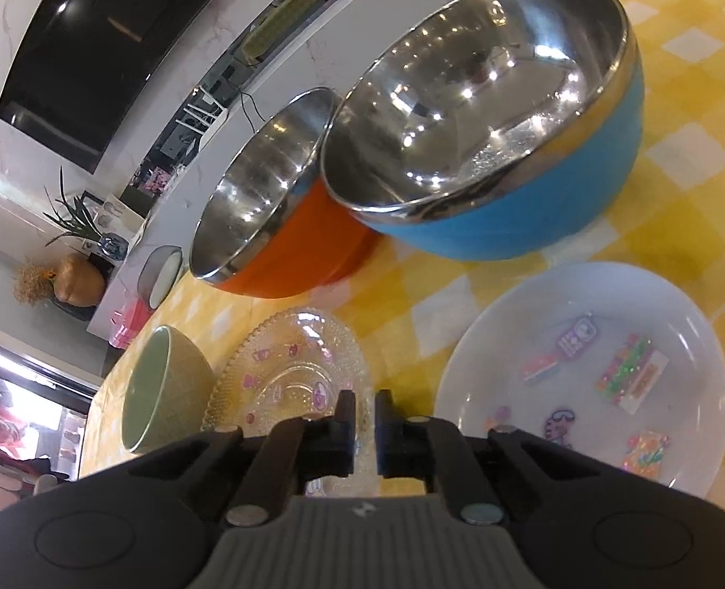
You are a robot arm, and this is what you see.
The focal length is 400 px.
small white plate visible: yep
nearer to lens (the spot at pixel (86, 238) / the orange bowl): the orange bowl
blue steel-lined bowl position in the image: (506, 213)
